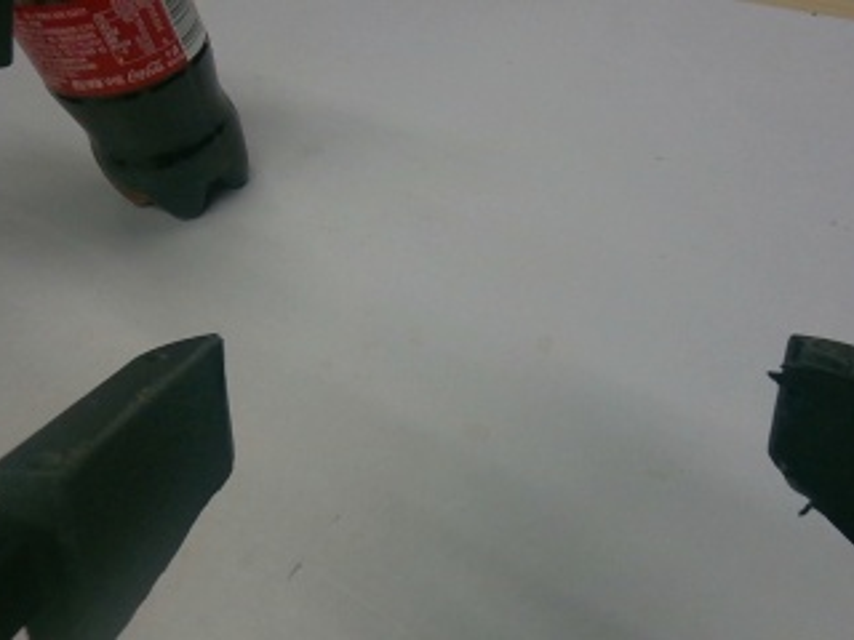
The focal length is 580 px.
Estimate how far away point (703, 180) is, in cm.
25.2
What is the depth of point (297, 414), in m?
0.199
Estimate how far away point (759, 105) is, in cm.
27.9
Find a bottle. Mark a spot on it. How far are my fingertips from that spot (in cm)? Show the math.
Where the fingertips would meet: at (490, 353), depth: about 11.2 cm
Bottle: at (121, 54), depth: about 19.5 cm
Ahead = object depth - fingertip depth = 19.5 - 11.2 = 8.3 cm
Right of the fingertips: about -11.9 cm
Down from the fingertips: about -9.6 cm
Straight-line distance = sqrt(ahead^2 + right^2 + down^2) = sqrt(8.3^2 + (-11.9)^2 + (-9.6)^2) = 17.4 cm
